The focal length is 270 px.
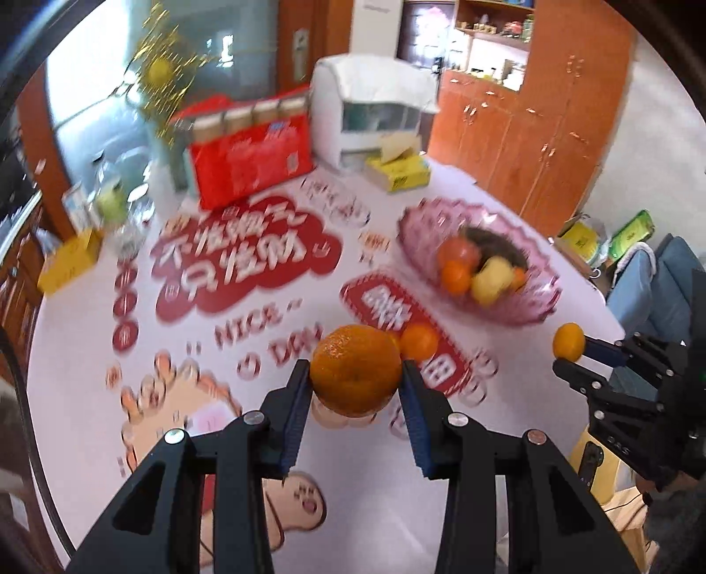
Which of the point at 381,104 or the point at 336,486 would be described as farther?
the point at 381,104

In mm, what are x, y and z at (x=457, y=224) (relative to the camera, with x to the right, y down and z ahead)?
(193, -136, 453)

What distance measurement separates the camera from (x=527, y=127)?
1.261 metres

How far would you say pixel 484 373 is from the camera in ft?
1.030

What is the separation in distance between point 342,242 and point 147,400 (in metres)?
0.382

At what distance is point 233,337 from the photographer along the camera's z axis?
1.053 ft

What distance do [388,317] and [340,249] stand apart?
0.487 ft

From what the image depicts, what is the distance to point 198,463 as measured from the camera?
6.1 cm

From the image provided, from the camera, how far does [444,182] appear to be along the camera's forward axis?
0.641 m

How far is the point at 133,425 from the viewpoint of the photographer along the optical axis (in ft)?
0.738

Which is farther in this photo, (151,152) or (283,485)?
(151,152)

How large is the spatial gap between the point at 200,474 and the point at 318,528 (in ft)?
0.700

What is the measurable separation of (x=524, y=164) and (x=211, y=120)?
1.907 meters

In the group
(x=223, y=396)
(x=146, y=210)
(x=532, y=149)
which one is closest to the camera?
(x=223, y=396)

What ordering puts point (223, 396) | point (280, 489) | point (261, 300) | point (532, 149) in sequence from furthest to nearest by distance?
point (532, 149), point (261, 300), point (223, 396), point (280, 489)

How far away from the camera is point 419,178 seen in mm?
574

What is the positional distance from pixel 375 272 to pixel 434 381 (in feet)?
0.611

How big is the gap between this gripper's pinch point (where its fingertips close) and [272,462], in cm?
7.2

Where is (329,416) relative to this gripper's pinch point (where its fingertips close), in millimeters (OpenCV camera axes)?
(-23, 90, 141)

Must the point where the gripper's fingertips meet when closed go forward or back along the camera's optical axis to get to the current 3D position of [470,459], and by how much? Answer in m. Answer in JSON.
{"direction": "back", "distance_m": 0.073}

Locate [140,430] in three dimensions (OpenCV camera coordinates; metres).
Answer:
(-0.253, 0.157, 0.224)

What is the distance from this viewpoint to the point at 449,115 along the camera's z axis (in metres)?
1.734

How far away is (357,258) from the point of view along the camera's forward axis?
0.428m

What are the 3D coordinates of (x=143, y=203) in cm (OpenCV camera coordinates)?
(-46.9, -21.7, 45.0)

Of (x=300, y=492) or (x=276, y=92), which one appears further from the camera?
(x=276, y=92)

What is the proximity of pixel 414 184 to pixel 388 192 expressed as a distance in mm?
78

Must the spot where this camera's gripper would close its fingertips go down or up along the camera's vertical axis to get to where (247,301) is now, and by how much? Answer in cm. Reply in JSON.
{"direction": "up", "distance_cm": 3.2}
